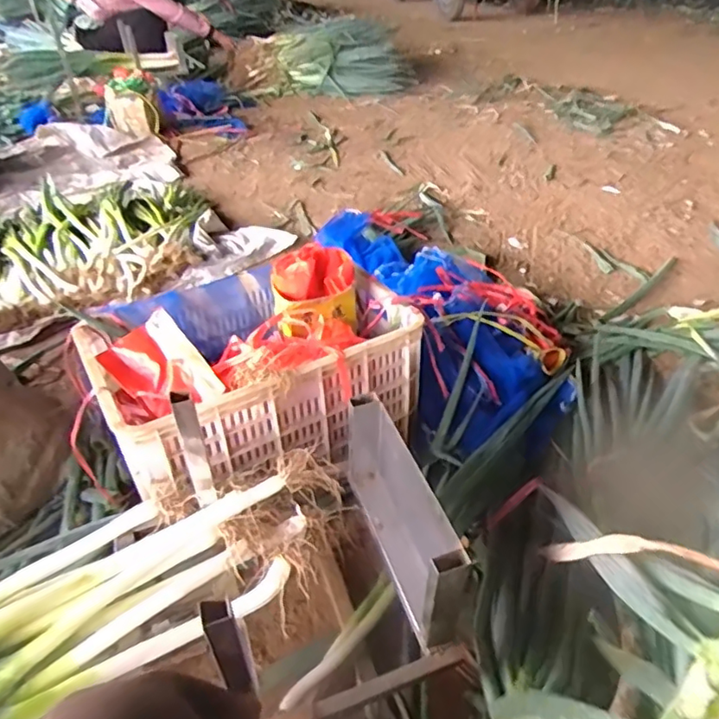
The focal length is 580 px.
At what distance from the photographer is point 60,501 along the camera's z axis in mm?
1164

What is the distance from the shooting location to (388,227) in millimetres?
1978

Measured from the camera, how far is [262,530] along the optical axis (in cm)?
80.8

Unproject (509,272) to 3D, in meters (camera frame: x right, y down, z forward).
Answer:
(0.484, -0.280, 1.837)

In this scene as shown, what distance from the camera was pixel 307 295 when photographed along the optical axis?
1081 millimetres

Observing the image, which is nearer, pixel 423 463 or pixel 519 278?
pixel 423 463

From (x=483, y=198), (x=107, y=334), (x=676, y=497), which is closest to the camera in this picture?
(x=676, y=497)

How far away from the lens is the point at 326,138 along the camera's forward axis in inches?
85.74

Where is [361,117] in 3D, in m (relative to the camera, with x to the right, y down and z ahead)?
(0.015, -1.005, 2.416)

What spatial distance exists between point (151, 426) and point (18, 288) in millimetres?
1246

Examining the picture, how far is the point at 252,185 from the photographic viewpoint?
2.238m

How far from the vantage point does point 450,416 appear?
45.83 inches

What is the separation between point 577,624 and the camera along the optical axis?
2.545 feet

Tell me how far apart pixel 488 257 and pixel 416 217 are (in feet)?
1.047

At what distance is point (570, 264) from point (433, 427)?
3.199ft

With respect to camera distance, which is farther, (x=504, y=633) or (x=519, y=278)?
(x=519, y=278)

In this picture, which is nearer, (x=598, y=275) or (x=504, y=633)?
(x=504, y=633)

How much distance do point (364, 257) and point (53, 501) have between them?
1052mm

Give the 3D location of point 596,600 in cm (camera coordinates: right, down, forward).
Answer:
(33.6, 33.9, 80.3)

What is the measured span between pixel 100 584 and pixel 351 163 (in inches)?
87.50

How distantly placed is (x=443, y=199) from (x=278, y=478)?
175.9cm

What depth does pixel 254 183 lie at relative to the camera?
7.314ft

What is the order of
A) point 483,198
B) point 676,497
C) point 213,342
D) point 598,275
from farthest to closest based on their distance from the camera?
point 483,198 > point 598,275 > point 213,342 > point 676,497
